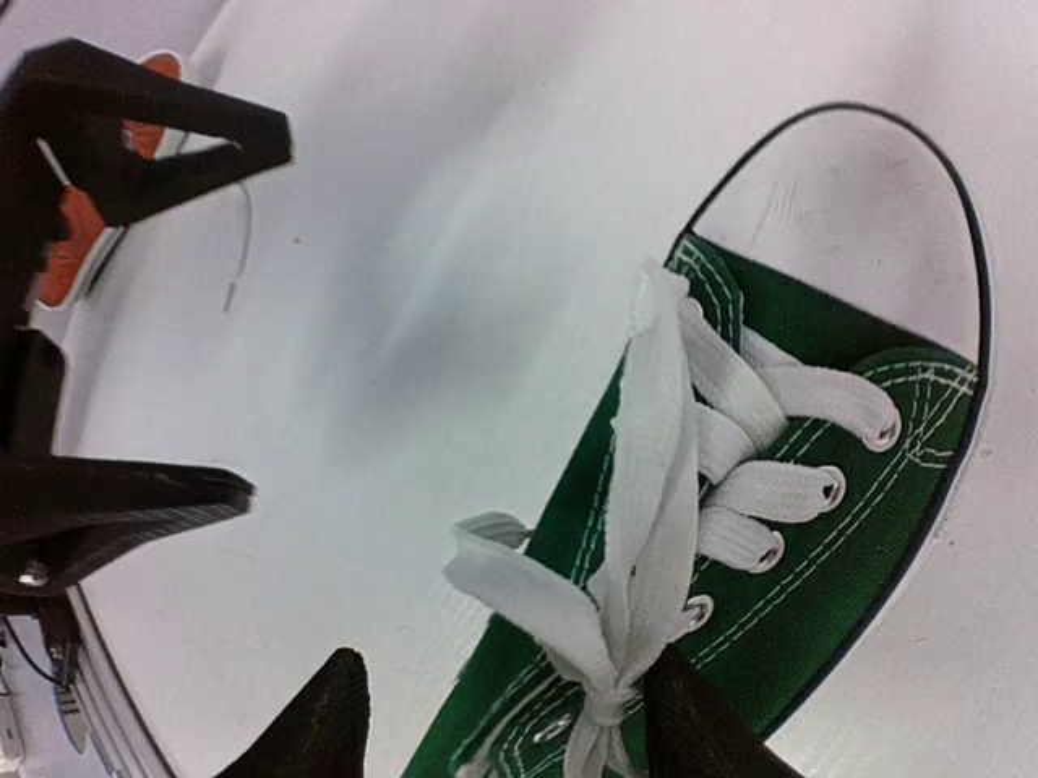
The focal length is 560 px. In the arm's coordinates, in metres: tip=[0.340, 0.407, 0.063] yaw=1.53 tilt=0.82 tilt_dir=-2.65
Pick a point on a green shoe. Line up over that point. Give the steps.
Green shoe: at (878, 428)
Spot straight below the gripper: (623, 612)
Error right in the picture ≈ 0.072 m
Error up in the picture ≈ 0.046 m
Picture right, in the arm's axes = (cos(yaw), sin(yaw)) = (cos(1.53), sin(1.53)) = (0.041, 0.999)
Picture up, in the arm's axes = (-sin(yaw), cos(yaw)) = (-0.999, 0.041)
Move = error right × picture right + error up × picture up = 0.072 × (0.041, 0.999) + 0.046 × (-0.999, 0.041) = (-0.043, 0.074) m
Goal = tip + move = (0.340, 0.407) + (-0.043, 0.074) = (0.297, 0.481) m
Length of the move = √((-0.043)² + 0.074²) = 0.086 m
Already lined up (within 0.02 m)? 0.086 ≥ 0.02, so no
